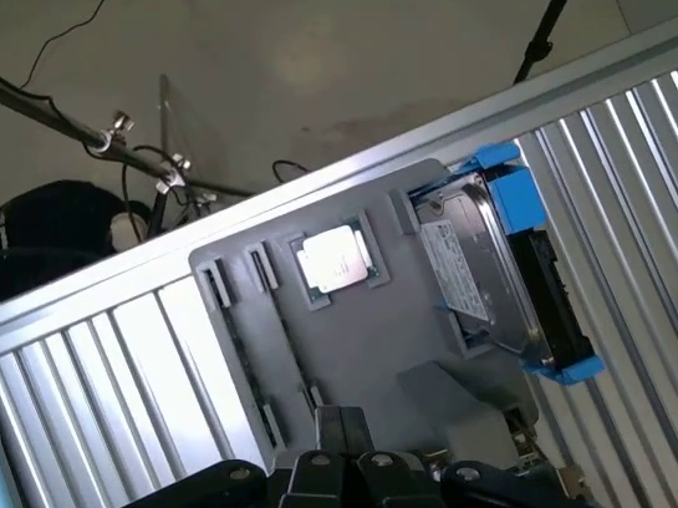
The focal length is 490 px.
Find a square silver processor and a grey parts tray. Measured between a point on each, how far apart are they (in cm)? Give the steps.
Square silver processor: pixel (336, 262), depth: about 35.8 cm
Grey parts tray: pixel (398, 329), depth: about 36.9 cm
Difference across the image: about 7.0 cm
Depth difference = 36.9 - 35.8 = 1.1 cm
Distance = sqrt(difference across the image^2 + depth difference^2) = sqrt(7.0^2 + 1.1^2) = 7.1 cm
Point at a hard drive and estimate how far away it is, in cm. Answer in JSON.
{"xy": [477, 274], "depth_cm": 26.6}
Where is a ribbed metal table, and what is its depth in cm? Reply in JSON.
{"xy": [88, 369], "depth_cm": 37.6}
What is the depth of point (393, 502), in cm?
8.8
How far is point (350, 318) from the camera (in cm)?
36.9
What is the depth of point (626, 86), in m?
0.384
